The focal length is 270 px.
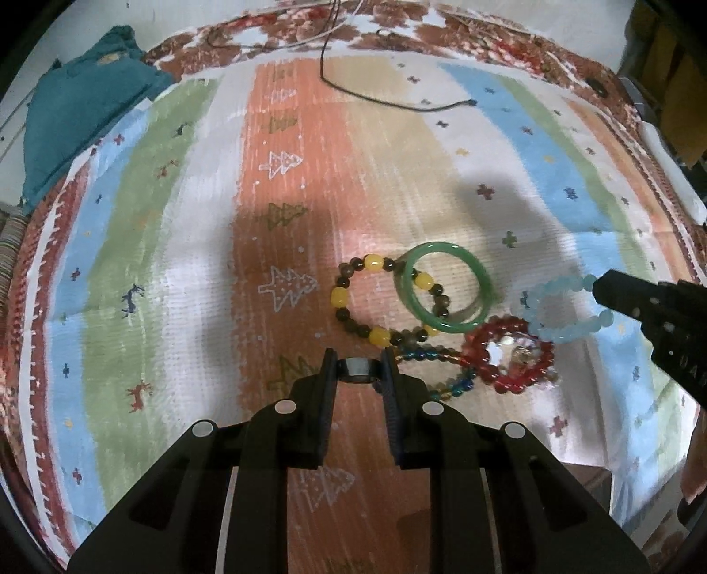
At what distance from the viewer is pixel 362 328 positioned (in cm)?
18.2

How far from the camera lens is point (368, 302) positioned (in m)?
0.189

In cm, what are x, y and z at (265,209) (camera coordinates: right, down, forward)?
(-7.7, -6.9, 21.1)

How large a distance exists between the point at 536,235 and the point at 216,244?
0.286 meters

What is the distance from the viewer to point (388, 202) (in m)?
0.221

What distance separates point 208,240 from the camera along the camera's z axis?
0.196m

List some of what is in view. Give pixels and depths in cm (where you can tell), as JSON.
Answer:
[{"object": "teal cloth", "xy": [89, 102]}, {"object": "striped woven mat", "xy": [177, 247], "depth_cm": 19.2}, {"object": "yellow-and-brown bead bracelet", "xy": [349, 305]}, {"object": "thin black cable", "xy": [373, 100]}, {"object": "multi-coloured bead bracelet", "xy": [442, 356]}, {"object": "green bangle", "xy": [446, 287]}]

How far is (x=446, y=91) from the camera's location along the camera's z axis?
11.91 inches

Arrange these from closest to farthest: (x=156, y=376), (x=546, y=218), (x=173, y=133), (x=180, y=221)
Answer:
(x=156, y=376) → (x=180, y=221) → (x=546, y=218) → (x=173, y=133)

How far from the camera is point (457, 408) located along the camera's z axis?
16.6 cm

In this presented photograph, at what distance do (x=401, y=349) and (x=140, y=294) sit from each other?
217mm

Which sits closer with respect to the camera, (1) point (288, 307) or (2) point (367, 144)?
(1) point (288, 307)

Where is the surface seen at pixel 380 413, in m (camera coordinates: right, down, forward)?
(0.014, 0.078, 0.161)

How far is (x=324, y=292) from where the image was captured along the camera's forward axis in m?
0.190

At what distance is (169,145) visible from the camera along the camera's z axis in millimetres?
243

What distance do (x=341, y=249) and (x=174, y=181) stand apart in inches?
7.86

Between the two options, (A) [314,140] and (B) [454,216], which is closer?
(B) [454,216]

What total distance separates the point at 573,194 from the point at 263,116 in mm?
391
